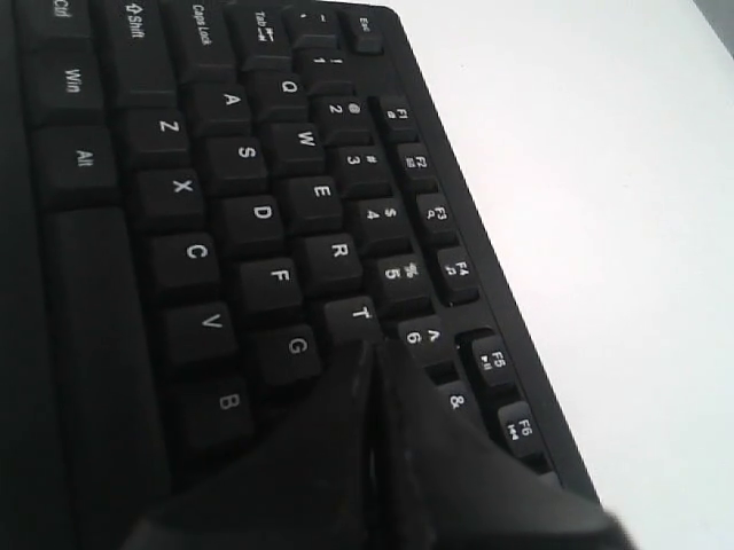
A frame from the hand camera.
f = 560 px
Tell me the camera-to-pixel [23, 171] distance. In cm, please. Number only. 13.6
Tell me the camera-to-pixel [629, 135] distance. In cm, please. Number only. 28.0
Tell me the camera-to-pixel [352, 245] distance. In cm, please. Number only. 15.8
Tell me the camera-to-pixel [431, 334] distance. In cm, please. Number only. 15.6
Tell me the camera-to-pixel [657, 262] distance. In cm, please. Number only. 24.7
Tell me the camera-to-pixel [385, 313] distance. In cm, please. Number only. 15.5
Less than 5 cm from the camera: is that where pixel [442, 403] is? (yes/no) No
